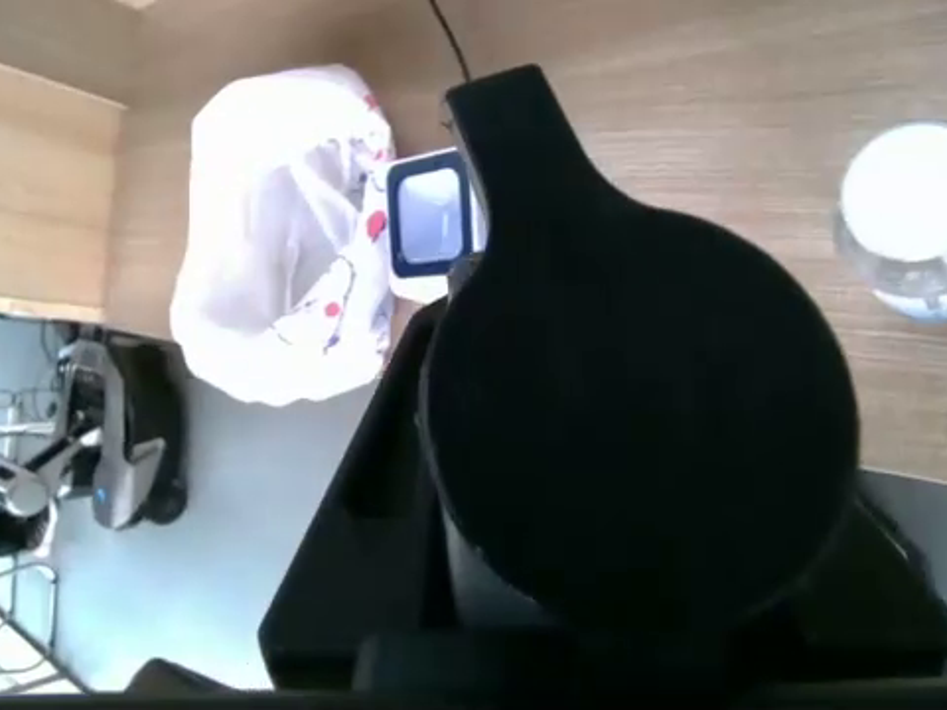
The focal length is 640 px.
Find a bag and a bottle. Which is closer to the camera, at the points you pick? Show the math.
Bag: pixel (275, 288), depth: about 68.9 cm
Bottle: pixel (928, 223), depth: about 19.1 cm
Comparison: 19.1 < 68.9
Closer to the camera: bottle
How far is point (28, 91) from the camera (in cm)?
85.0
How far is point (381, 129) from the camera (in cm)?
53.1
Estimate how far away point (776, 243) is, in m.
0.399
